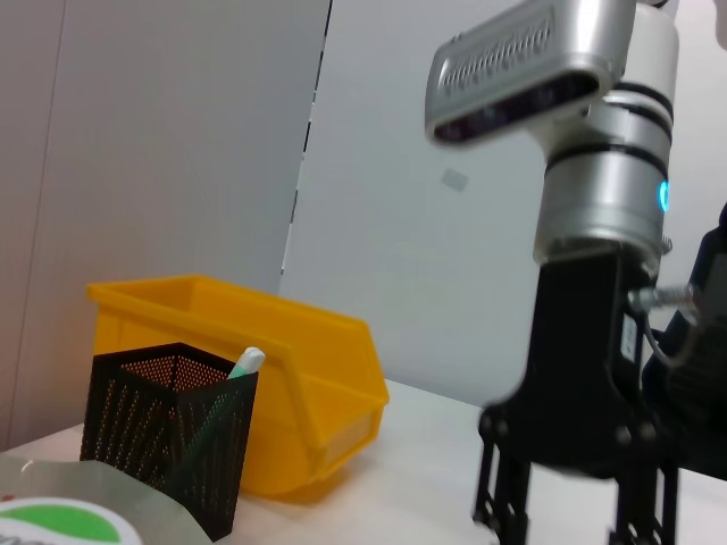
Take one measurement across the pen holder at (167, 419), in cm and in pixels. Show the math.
Actual size ≈ 9.6 cm
Edge pixels: (84, 423), (244, 449)
Apparent size = √((244 − 84)² + (449 − 423)²) = 162 px
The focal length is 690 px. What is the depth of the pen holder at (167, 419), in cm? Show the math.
Distance from the camera = focal length × actual size ÷ apparent size = 690 × 9.6 ÷ 162 = 40.9 cm
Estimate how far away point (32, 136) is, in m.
0.511
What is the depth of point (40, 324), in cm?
55.7
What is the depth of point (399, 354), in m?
0.886
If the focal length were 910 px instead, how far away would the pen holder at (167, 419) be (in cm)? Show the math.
Distance from the camera = focal length × actual size ÷ apparent size = 910 × 9.6 ÷ 162 = 53.9 cm
